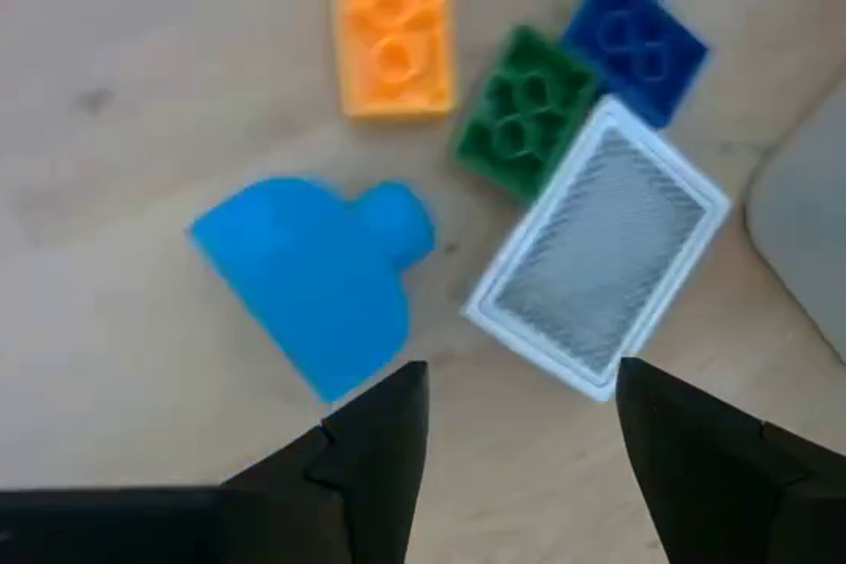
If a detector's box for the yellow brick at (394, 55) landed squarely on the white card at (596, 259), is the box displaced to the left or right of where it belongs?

right

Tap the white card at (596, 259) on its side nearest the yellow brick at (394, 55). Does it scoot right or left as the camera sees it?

right

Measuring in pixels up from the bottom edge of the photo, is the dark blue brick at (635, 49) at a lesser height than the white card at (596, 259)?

no

